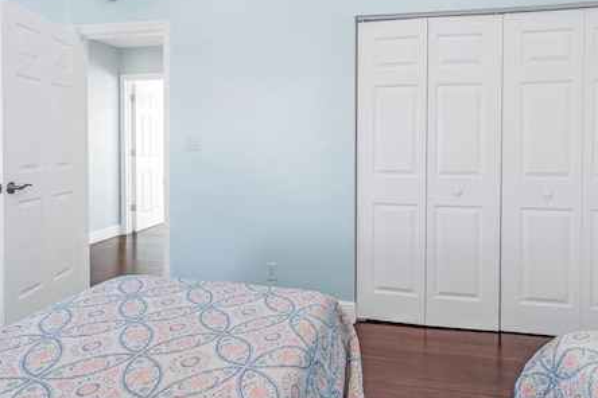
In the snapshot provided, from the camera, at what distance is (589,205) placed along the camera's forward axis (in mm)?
2715

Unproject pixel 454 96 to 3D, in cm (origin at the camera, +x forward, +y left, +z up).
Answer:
(282, -97, 65)

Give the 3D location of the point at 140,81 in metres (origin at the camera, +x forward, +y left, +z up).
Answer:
(6.10, 2.13, 1.60)

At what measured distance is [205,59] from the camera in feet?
10.2

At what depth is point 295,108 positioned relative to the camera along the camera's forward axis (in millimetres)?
3006

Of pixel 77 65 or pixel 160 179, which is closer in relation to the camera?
pixel 77 65

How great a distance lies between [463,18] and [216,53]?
1622 mm

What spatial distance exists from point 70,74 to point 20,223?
3.67ft

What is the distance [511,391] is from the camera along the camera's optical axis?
7.07 ft

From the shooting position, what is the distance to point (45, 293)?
2986mm

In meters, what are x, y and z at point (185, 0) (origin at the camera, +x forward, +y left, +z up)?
(3.12, 0.79, 1.38)

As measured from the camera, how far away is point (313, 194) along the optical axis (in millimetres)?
3025

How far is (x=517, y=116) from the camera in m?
2.76

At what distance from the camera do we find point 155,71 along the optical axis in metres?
5.81

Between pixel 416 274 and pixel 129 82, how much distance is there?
15.4 ft

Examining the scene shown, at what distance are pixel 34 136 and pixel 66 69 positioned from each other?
1.99 feet

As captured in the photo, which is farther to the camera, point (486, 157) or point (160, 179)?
point (160, 179)

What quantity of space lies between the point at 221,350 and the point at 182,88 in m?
2.39

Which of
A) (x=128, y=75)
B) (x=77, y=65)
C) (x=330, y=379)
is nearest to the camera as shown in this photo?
(x=330, y=379)

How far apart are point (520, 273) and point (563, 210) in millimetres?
461

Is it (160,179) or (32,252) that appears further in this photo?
(160,179)

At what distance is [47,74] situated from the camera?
9.61ft

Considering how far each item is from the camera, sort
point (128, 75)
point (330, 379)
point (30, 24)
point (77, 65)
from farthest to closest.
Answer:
point (128, 75) → point (77, 65) → point (30, 24) → point (330, 379)
